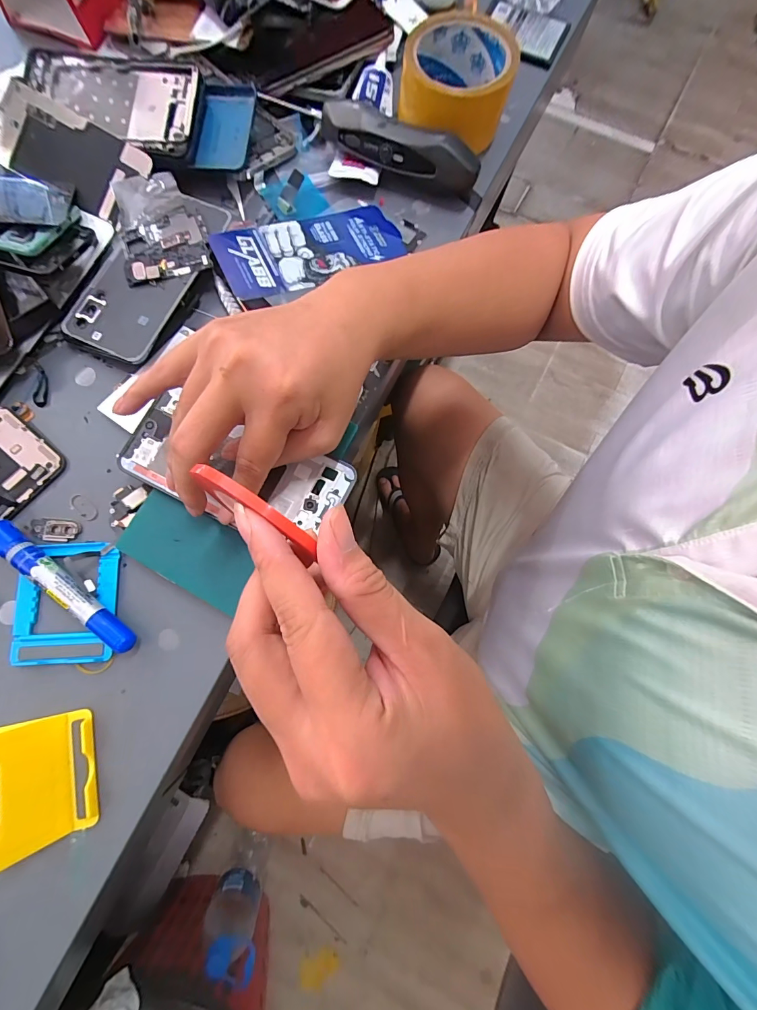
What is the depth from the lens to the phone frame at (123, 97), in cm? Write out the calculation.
Edge pixels: (23, 79), (199, 98)
True size across the line of sight ≈ 15.4 cm
Size in pixels = sqrt((199 - 23)^2 + (98 - 79)^2) = 177 px
Focal length ≈ 390 px
Distance = focal length * true size / size in pixels = 390 * 15.4 / 177 = 33.9 cm
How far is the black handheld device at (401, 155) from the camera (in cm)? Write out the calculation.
Edge pixels: (321, 117), (478, 177)
True size across the line of sight ≈ 14.8 cm
Size in pixels = sqrt((478 - 321)^2 + (177 - 117)^2) = 168 px
Distance = focal length * true size / size in pixels = 390 * 14.8 / 168 = 34.4 cm
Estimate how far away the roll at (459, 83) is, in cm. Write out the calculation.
Edge pixels: (478, 13), (434, 131)
True size across the line of sight ≈ 11.3 cm
Size in pixels = sqrt((478 - 434)^2 + (131 - 13)^2) = 126 px
Distance = focal length * true size / size in pixels = 390 * 11.3 / 126 = 35.0 cm
